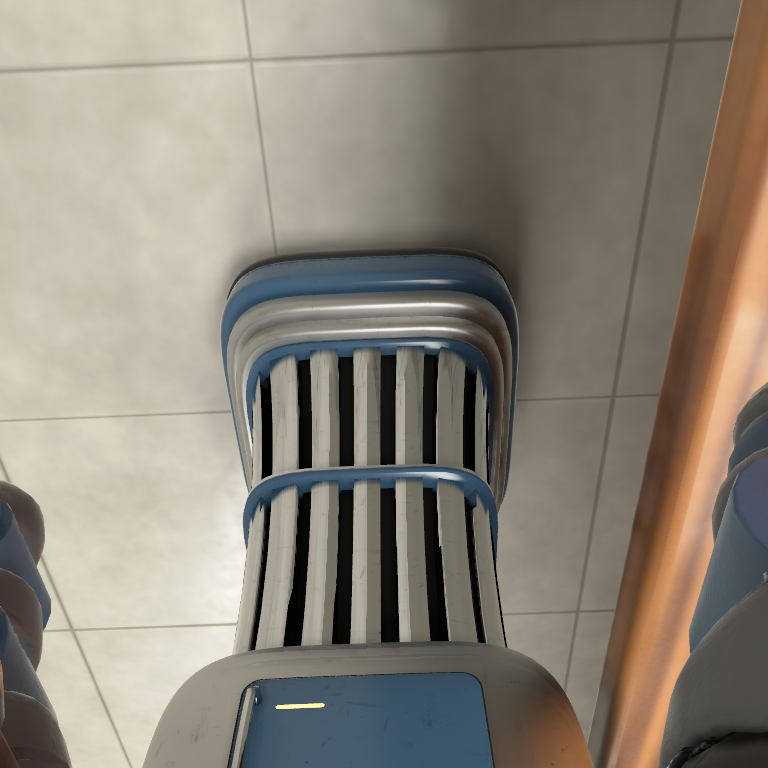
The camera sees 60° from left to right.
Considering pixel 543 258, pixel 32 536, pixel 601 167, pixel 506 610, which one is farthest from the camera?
pixel 506 610

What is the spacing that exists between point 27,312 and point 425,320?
2.330 ft

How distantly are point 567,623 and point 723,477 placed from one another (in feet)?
4.295

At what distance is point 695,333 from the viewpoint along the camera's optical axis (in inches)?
14.39

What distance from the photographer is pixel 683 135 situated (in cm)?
100.8

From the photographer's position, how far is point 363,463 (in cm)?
77.5

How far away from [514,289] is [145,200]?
2.040ft

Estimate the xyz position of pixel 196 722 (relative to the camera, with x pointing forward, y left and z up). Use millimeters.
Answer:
(494, 140, -253)

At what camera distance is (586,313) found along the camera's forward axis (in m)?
1.160

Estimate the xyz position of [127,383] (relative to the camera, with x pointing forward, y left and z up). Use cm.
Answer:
(122.3, 47.4, 0.1)

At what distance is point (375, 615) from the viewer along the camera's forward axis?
2.010 ft

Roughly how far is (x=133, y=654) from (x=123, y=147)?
1215 millimetres

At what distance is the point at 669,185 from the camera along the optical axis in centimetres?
104.7

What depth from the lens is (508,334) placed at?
98.7 cm

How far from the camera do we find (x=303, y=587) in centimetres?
67.1

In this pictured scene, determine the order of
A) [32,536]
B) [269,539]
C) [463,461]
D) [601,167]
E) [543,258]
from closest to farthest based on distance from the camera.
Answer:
1. [32,536]
2. [269,539]
3. [463,461]
4. [601,167]
5. [543,258]

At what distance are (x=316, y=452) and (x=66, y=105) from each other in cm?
65.3

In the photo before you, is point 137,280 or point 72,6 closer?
point 72,6

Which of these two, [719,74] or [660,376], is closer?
[719,74]

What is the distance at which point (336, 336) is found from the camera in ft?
3.058

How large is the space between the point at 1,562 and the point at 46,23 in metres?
1.058

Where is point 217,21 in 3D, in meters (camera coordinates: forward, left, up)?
(0.922, 0.232, 0.505)
